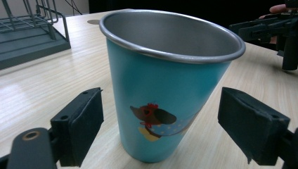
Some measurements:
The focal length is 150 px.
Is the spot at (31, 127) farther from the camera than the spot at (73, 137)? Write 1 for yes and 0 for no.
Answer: 1
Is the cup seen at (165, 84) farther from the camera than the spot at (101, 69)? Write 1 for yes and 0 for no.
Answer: 0
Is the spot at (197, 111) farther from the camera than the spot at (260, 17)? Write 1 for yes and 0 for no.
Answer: 0
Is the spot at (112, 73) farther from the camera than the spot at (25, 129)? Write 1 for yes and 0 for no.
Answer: 0
